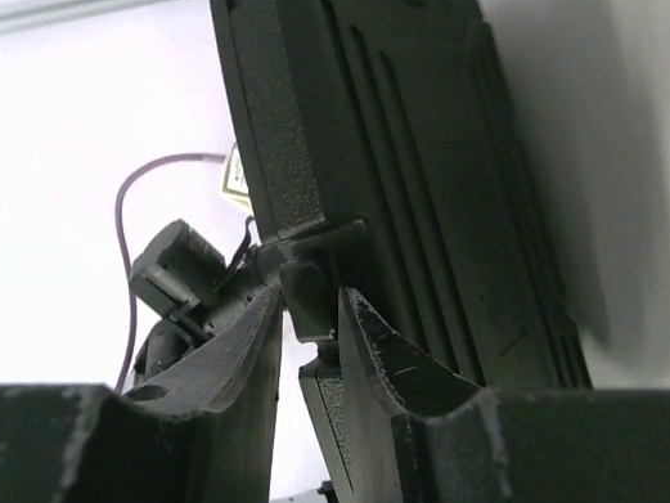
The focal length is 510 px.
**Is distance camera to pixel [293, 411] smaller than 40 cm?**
No

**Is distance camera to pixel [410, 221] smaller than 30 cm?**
Yes

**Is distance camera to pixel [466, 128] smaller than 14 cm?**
No

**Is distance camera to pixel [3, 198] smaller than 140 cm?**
Yes

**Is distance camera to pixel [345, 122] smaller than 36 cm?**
Yes

